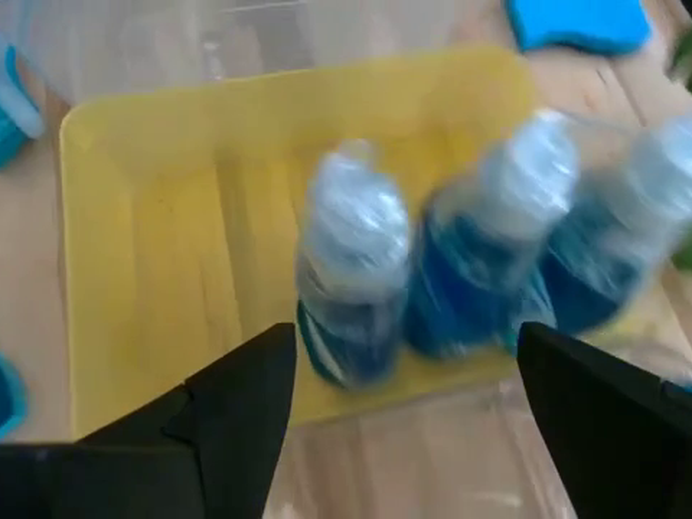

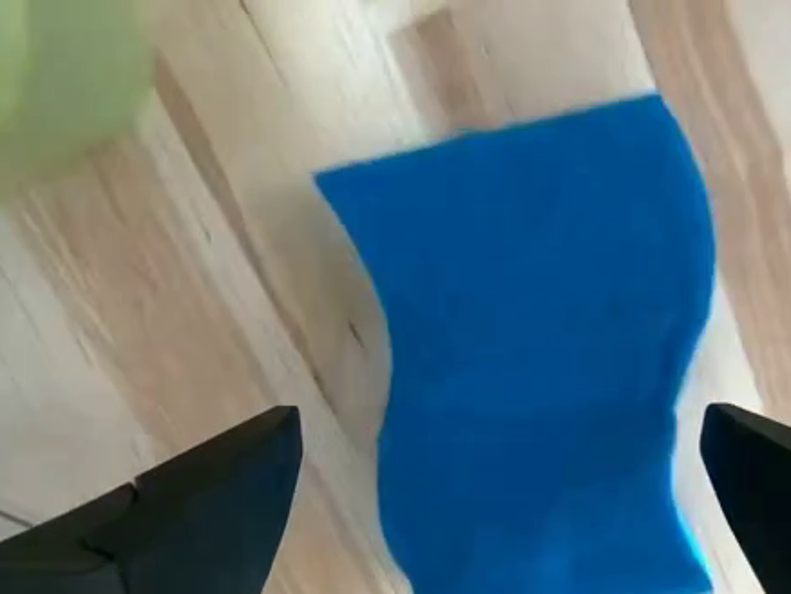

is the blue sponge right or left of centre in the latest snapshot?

right

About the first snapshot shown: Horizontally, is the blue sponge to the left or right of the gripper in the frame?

right

